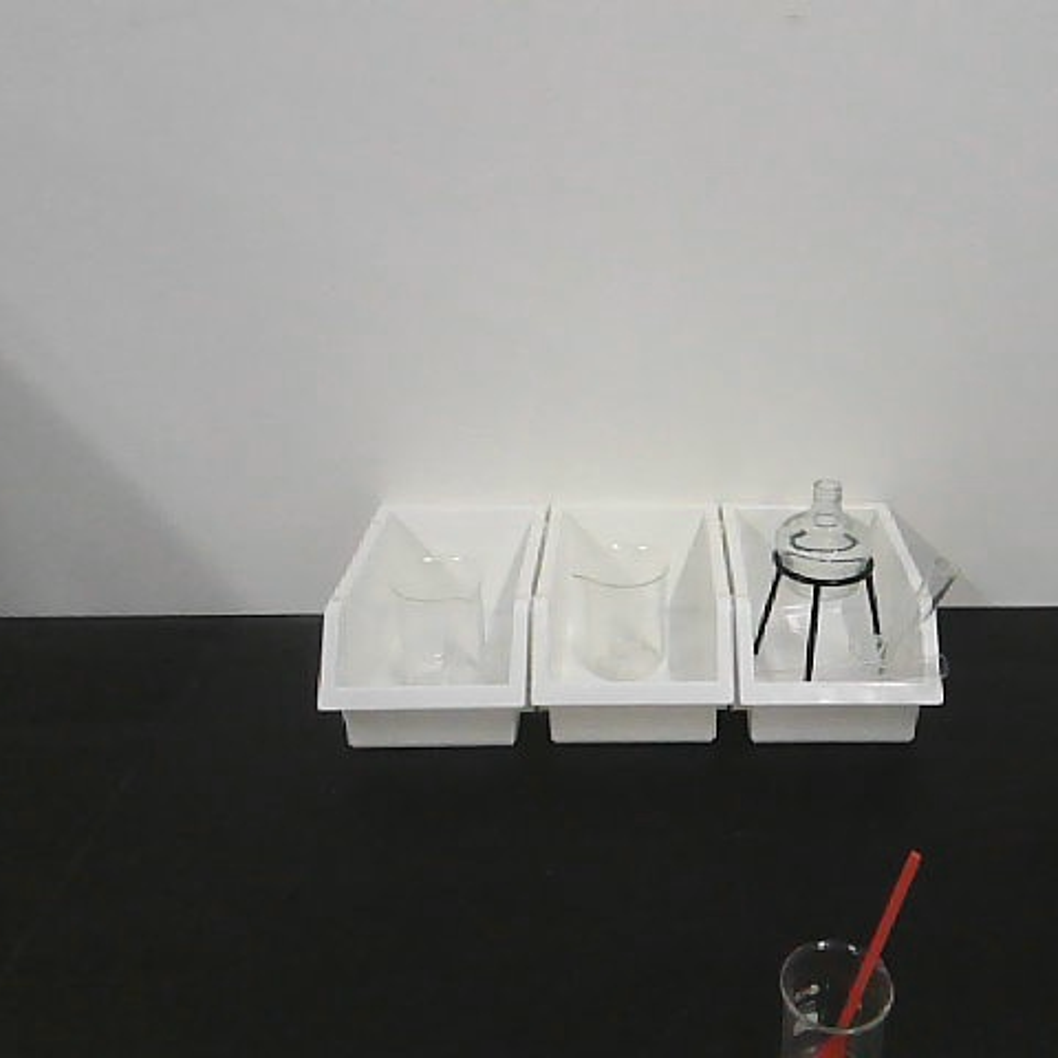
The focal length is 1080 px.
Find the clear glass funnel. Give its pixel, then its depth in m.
(911, 583), 0.885 m
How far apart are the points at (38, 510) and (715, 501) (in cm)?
62.1
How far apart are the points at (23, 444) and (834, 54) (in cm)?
77.4
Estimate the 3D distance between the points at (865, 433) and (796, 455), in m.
0.064
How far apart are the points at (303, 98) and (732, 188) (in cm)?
35.0
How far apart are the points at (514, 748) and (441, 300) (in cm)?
38.0
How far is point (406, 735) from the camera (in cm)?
85.0
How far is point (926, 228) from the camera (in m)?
0.911
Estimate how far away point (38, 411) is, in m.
0.957
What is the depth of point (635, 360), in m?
0.950
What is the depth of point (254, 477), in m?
0.992
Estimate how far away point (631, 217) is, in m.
0.900
